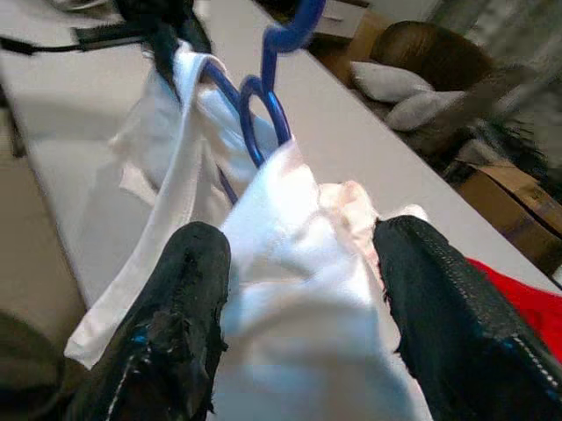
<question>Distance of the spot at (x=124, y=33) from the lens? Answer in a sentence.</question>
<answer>It's about 24.8 centimetres away.</answer>
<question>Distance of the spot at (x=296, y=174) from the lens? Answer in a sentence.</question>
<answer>It's about 11.7 centimetres away.</answer>
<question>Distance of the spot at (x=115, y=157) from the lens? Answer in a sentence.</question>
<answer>It's about 44.4 centimetres away.</answer>
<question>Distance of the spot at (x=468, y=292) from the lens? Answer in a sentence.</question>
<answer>It's about 6.4 centimetres away.</answer>
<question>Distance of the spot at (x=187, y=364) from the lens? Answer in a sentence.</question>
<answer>It's about 6.0 centimetres away.</answer>
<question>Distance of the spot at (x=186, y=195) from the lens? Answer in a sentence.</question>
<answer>It's about 21.9 centimetres away.</answer>
